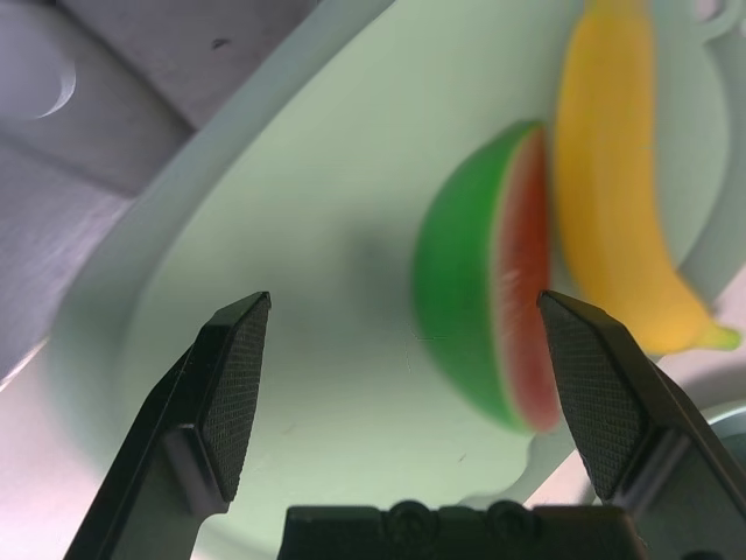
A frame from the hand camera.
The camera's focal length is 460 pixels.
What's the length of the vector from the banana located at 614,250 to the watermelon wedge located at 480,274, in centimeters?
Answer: about 5.2 centimeters
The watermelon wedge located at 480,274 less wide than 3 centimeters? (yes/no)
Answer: no
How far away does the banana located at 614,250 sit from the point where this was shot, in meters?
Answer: about 0.178 meters
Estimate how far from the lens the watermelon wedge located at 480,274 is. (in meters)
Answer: about 0.192 meters
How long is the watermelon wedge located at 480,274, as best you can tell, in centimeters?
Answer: about 11.8 centimeters
